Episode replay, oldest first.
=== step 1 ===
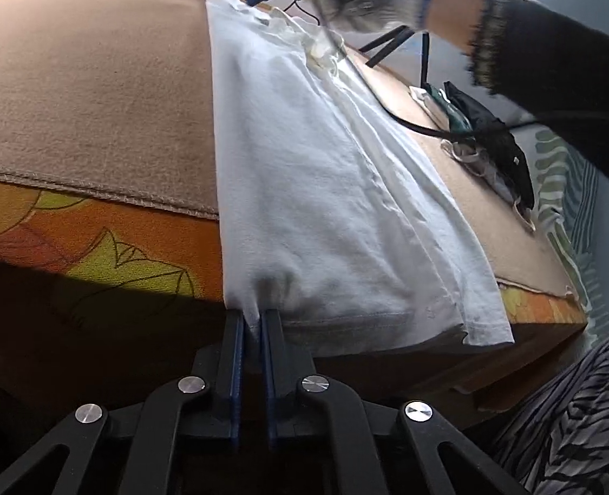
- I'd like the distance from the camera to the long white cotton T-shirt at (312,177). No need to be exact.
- Around 18 centimetres.
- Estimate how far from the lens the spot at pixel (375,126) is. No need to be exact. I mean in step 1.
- It's 31 centimetres away.
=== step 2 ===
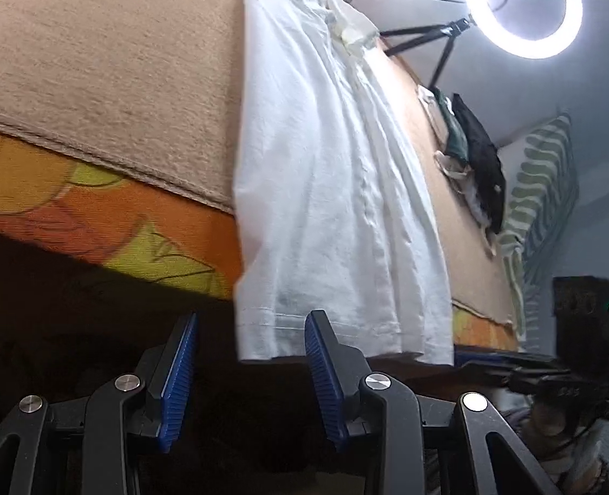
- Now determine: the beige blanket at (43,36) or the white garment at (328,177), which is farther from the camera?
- The more distant is the white garment.
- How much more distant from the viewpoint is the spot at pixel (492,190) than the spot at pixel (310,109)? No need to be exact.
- Approximately 30 centimetres.
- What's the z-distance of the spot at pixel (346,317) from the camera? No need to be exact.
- It's roughly 17 centimetres from the lens.
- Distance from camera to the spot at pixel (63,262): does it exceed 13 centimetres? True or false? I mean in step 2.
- False.
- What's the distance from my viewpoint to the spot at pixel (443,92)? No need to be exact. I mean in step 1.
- 53 centimetres, roughly.
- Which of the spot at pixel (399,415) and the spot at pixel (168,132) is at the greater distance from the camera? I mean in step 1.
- The spot at pixel (168,132), it's more distant.
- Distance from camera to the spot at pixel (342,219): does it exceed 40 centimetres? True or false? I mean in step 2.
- False.
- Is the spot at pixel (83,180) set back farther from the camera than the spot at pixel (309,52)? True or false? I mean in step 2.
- False.
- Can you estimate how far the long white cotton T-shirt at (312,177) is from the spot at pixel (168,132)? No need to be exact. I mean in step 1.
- Close to 8 centimetres.
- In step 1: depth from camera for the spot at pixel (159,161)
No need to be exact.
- The camera is 13 centimetres from the spot at pixel (159,161).
